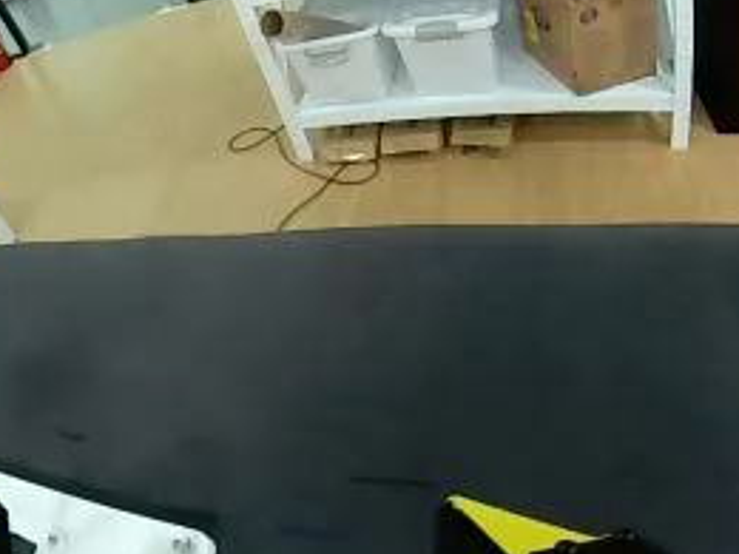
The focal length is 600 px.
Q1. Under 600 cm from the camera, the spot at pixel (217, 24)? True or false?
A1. true

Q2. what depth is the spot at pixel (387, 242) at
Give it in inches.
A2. 15.8 in

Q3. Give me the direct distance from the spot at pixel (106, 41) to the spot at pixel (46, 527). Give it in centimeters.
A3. 330.2 cm

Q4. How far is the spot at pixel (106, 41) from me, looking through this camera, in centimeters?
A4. 296.3 cm

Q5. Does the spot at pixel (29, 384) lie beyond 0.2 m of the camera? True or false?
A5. true

